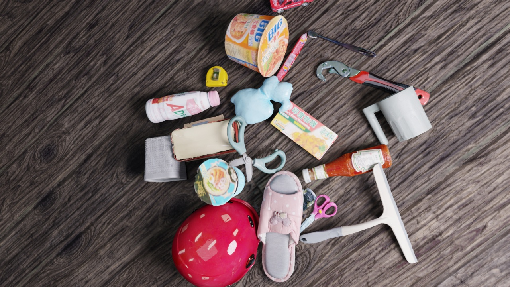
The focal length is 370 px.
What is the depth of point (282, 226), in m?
0.858
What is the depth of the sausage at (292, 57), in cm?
94.9
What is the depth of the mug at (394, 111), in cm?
84.2
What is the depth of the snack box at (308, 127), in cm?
92.1
